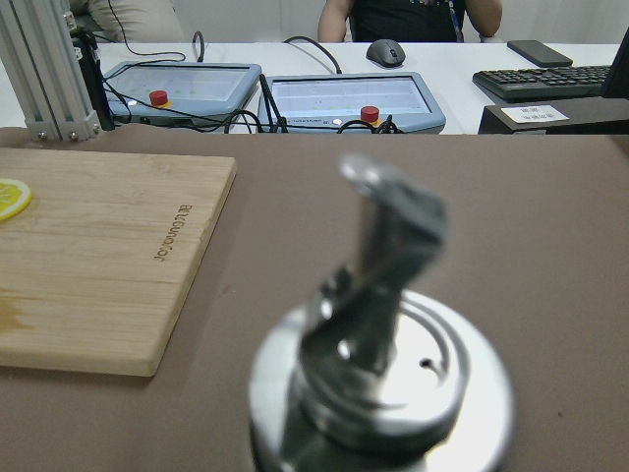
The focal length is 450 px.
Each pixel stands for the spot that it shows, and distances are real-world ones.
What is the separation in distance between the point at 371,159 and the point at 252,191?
0.132 metres

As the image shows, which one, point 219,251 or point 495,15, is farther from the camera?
point 495,15

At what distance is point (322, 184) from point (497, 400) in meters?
0.250

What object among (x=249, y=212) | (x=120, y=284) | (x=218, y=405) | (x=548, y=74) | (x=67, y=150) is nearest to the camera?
(x=218, y=405)

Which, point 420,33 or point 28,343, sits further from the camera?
point 420,33

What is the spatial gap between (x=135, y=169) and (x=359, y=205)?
0.214 meters

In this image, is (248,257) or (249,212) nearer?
(248,257)

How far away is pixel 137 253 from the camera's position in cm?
33.8

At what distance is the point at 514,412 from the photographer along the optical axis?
25.9 cm

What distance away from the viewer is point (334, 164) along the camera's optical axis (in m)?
0.469

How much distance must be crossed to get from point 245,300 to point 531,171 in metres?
0.321

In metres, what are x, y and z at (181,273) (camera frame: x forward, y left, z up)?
(0.322, 0.095, -0.028)

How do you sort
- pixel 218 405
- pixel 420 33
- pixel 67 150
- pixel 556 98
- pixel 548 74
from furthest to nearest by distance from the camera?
pixel 420 33 > pixel 548 74 > pixel 556 98 > pixel 67 150 > pixel 218 405

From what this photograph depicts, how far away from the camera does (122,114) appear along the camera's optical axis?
0.716 meters

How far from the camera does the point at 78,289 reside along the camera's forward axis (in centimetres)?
31.0

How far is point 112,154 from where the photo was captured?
45.2cm

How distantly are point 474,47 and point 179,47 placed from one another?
0.709 m

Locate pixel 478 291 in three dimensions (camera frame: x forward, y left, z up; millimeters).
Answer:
(332, -119, -42)

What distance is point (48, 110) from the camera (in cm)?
47.8

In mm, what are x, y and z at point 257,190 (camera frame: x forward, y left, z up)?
(433, 56, 42)

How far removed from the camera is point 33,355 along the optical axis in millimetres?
272

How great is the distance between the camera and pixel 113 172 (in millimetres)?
426

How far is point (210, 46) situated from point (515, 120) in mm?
765
